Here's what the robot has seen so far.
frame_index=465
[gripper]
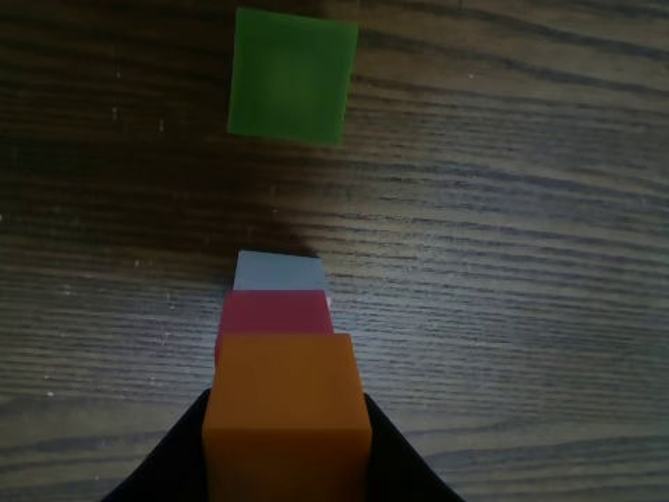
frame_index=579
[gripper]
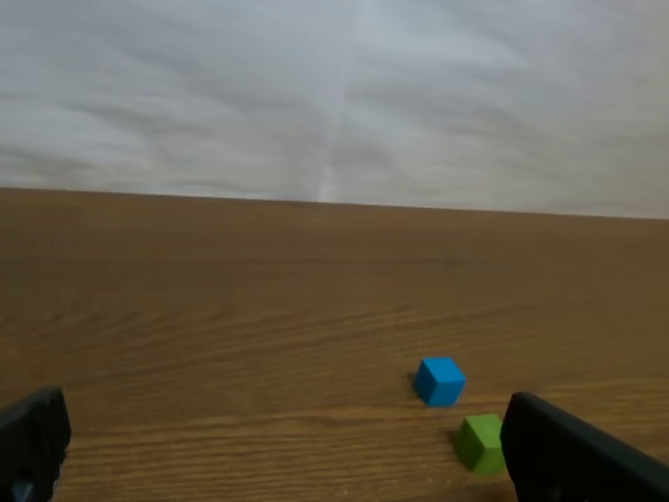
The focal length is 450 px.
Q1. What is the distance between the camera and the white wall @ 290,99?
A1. Close to 60.0cm.

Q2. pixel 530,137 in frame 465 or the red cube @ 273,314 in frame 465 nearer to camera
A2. Going with the red cube @ 273,314 in frame 465.

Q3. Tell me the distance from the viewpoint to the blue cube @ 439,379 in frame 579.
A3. Somewhere near 35.8cm.

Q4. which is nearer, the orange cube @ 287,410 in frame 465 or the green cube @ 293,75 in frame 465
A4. It's the orange cube.

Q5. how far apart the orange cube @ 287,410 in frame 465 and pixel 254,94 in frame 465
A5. Somewhere around 6.6cm.

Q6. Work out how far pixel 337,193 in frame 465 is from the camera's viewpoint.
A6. I'd estimate 13.6cm.

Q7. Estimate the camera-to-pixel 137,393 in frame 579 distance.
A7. Pixel 137,393 in frame 579 sits about 30.8cm away.

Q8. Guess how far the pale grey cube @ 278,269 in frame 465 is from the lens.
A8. About 13.2cm.

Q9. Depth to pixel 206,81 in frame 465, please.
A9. Depth: 11.9cm.

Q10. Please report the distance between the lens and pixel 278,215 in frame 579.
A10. Estimated at 62.1cm.

